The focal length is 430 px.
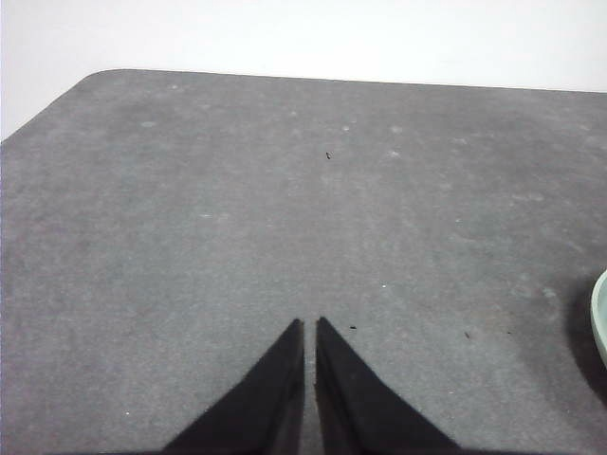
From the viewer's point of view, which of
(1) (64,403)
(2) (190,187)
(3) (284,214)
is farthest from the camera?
(2) (190,187)

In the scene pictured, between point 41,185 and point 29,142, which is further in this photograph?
point 29,142

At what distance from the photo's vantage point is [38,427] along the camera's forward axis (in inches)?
8.18

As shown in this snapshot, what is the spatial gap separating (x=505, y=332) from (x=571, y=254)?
0.399 feet

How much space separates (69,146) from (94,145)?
0.023 metres

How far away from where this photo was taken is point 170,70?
0.674 meters

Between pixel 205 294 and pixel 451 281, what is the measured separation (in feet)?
0.576

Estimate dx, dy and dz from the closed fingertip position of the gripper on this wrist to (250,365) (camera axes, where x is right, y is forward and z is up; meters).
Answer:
(-0.035, 0.121, -0.048)

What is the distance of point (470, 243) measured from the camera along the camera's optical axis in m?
0.354

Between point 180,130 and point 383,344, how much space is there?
1.171 ft

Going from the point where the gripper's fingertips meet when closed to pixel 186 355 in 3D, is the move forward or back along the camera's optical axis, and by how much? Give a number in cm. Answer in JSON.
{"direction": "forward", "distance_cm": 12.4}

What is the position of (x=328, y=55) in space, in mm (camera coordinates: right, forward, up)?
(28, 671, 269)

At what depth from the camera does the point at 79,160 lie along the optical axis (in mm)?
424

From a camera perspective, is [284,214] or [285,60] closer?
[284,214]

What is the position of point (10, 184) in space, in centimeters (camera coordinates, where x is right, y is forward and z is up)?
(-26.5, 38.2, 3.9)

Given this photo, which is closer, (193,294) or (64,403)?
(64,403)

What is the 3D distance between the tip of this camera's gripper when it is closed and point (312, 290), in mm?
175

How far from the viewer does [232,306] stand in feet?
0.919

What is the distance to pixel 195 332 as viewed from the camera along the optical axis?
0.857 feet

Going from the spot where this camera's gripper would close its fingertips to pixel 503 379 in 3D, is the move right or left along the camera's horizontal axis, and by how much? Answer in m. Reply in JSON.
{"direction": "right", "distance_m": 0.109}

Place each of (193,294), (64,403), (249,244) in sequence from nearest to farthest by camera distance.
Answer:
(64,403), (193,294), (249,244)

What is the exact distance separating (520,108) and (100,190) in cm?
57.1

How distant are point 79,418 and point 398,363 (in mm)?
171

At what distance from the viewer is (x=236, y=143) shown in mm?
479

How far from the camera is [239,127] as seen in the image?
517 mm

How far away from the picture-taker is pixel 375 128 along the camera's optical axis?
0.541 m

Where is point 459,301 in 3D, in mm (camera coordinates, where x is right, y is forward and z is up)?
(102, 297, -51)
